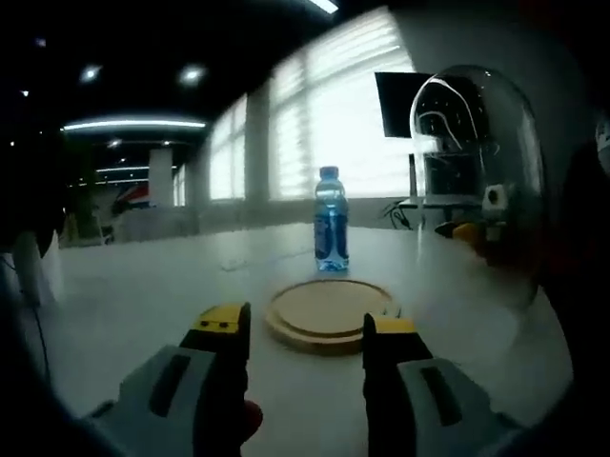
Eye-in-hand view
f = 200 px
Pick the nearer of the blue Mizone bottle at column 331, row 221 and the surface at column 258, row 341.
the surface at column 258, row 341
How much distance separates the camera from the dark monitor at column 396, row 90?
~33.1 inches
Say the depth of the surface at column 368, row 68.
~52.6 inches
Can you tell if the surface at column 402, row 174 is more than 91 inches away from the camera? Write 1 for yes and 0 for no.
0
Please determine how far apart the dark monitor at column 396, row 90 and the blue Mizone bottle at column 331, row 221 are.
~36.8 inches
